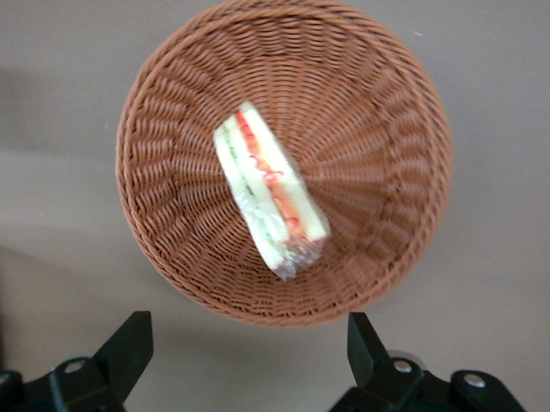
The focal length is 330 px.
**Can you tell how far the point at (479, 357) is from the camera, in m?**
0.385m

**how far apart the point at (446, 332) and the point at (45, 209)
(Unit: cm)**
47.3cm

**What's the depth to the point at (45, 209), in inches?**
14.5in

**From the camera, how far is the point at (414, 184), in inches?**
11.9in

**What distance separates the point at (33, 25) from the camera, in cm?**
32.2cm

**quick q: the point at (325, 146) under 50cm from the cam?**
Yep

